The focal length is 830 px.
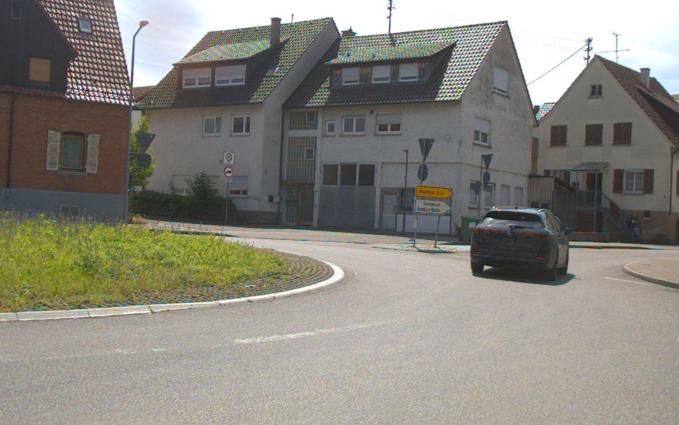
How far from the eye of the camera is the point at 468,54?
42.6 metres

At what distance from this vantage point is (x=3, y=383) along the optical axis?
627 centimetres

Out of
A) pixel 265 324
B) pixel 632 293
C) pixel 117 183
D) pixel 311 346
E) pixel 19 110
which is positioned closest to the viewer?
pixel 311 346

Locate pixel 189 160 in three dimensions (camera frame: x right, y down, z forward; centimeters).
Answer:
(-860, -284, 4733)

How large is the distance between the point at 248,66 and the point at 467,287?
34.1 meters

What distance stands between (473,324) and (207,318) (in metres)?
3.22

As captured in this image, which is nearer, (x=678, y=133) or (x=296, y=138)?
(x=296, y=138)

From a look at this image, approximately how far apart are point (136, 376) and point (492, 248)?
37.6 feet

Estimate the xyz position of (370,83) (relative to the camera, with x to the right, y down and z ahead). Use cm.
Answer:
(165, -651, 4407)

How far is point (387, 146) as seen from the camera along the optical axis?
42317mm

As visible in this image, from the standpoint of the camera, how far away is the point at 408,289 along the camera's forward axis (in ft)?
44.1

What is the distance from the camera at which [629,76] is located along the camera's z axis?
171ft

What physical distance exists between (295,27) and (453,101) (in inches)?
543

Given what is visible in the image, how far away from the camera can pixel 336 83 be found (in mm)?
45280

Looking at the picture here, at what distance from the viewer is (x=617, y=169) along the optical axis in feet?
162

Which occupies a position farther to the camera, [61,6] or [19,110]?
[61,6]

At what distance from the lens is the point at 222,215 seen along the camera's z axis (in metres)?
43.5

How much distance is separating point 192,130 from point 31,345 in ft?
132

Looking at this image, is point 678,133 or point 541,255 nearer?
point 541,255

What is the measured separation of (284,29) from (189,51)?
6.93m

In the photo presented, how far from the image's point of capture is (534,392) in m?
6.89

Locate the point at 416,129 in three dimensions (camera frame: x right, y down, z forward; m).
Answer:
(3.81, -3.91, 41.44)

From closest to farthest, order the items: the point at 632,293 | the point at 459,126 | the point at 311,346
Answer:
the point at 311,346 → the point at 632,293 → the point at 459,126
